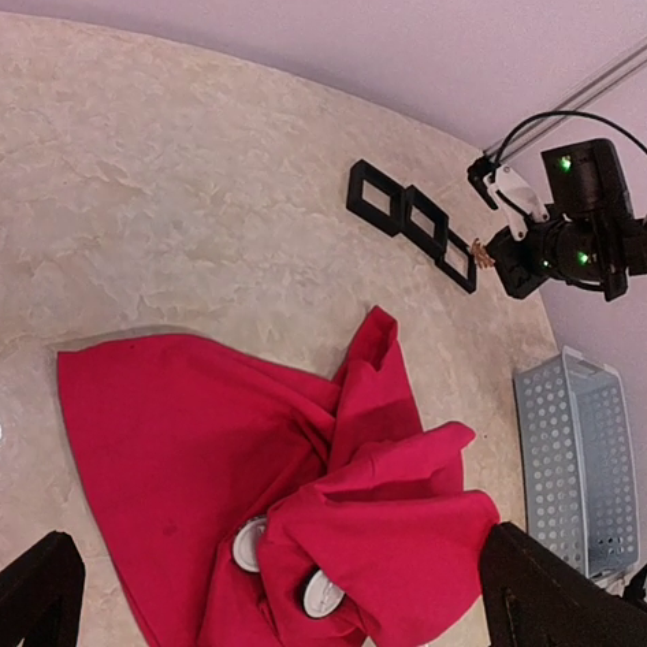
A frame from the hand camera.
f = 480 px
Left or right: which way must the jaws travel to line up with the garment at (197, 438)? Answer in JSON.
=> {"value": "left"}
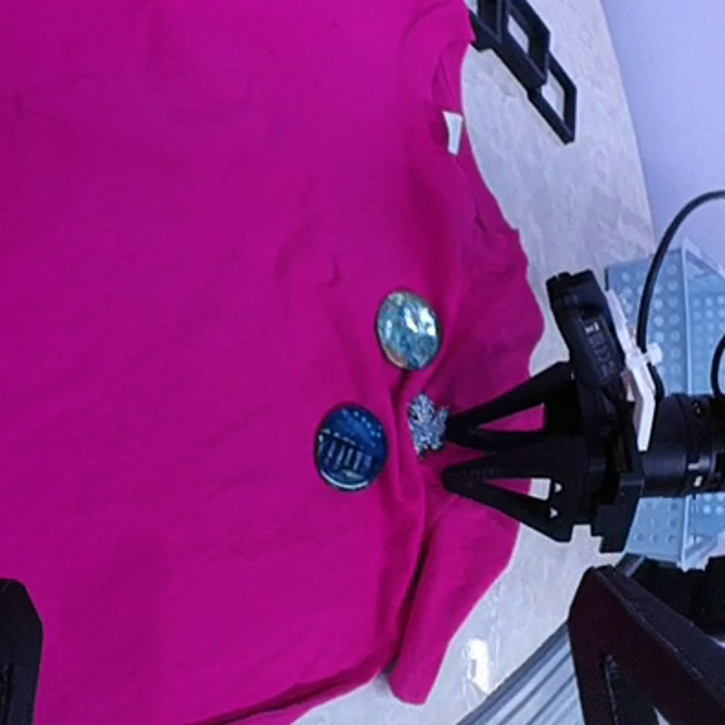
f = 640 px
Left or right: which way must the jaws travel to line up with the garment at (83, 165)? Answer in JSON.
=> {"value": "left"}
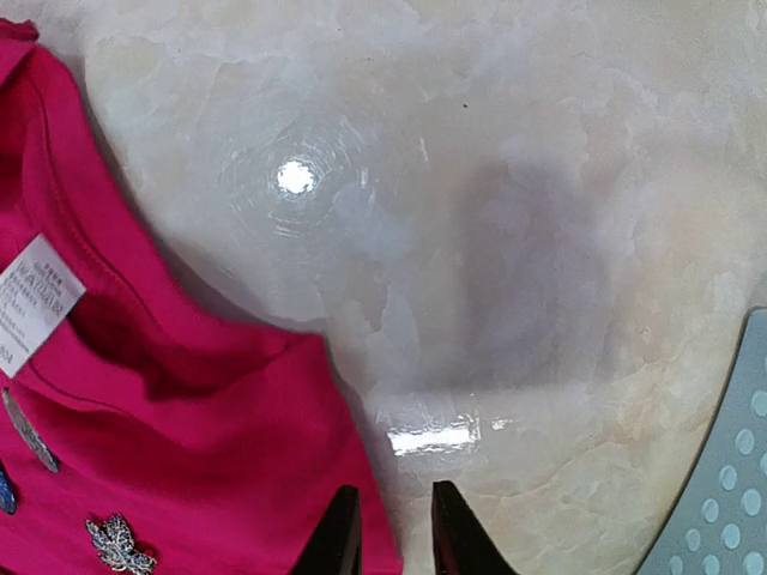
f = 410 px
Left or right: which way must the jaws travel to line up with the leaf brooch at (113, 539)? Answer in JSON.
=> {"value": "left"}
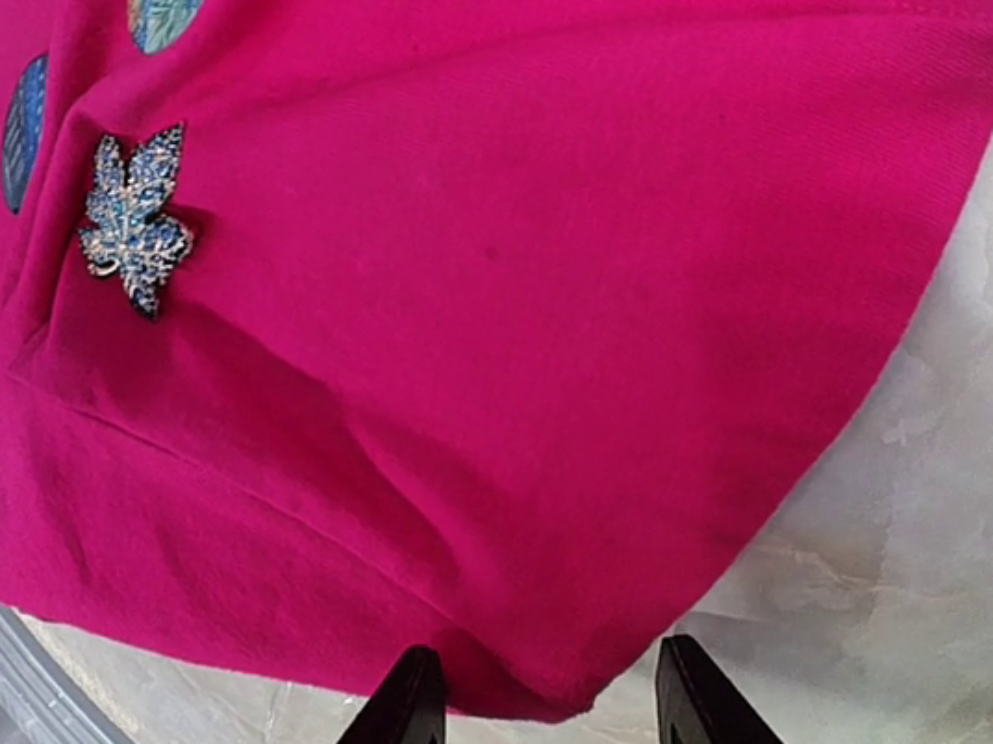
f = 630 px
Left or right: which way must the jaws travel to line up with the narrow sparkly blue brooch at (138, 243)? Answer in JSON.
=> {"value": "left"}
